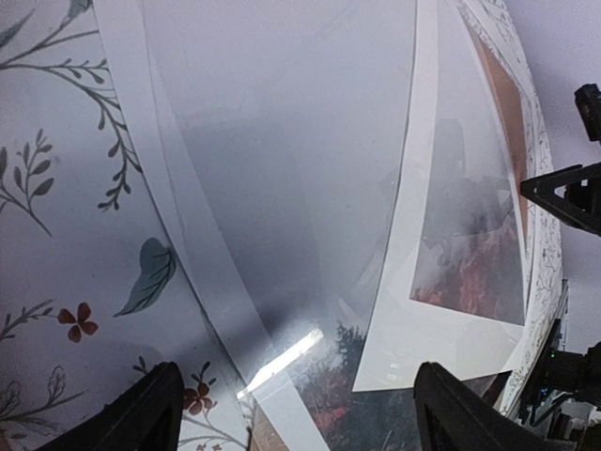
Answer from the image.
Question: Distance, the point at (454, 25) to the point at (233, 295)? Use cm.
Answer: 27.8 centimeters.

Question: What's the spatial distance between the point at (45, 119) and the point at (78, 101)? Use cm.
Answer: 1.2 centimeters.

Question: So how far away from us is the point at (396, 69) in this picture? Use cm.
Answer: 16.7 centimeters.

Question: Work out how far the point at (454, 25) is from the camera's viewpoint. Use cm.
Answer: 22.2 centimeters.

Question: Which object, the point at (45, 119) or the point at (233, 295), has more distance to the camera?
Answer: The point at (233, 295).

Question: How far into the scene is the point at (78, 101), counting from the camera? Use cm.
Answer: 8.1 centimeters.

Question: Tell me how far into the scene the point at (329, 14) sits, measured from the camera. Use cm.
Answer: 14.0 centimeters.

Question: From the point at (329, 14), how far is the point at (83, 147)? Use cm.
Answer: 13.0 centimeters.

